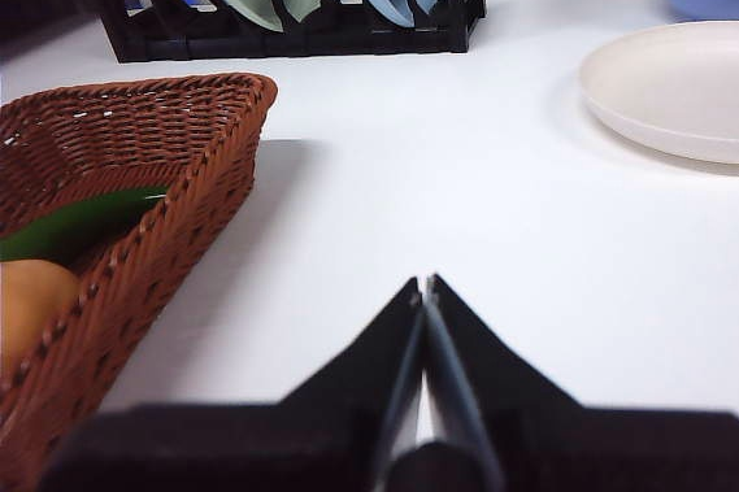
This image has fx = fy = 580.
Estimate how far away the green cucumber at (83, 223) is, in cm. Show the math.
True span ≈ 2.6 cm
Endpoints: (73, 202), (94, 246)
Span in pixels = √((94 - 73)² + (246 - 202)²) = 49 px
Distance = focal length × true span / span in pixels = 580 × 2.6 / 49 = 30.8 cm
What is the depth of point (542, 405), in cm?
7.7
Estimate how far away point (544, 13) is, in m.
0.633
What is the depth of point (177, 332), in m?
0.284
